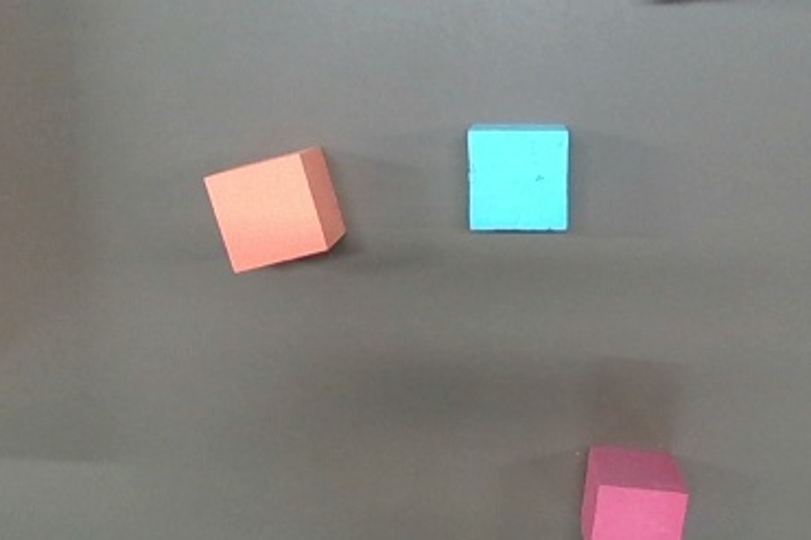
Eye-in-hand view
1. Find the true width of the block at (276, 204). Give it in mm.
74
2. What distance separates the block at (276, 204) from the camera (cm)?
49.8
